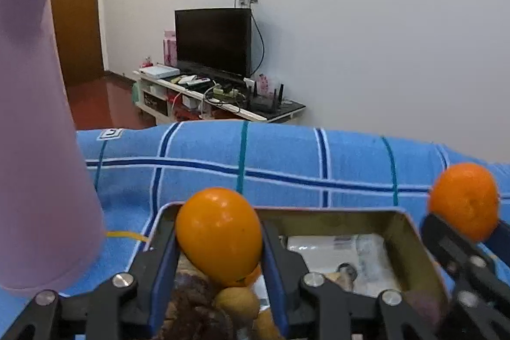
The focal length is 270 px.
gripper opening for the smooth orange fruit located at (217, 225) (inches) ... 1.3
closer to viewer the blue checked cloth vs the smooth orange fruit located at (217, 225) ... smooth orange fruit
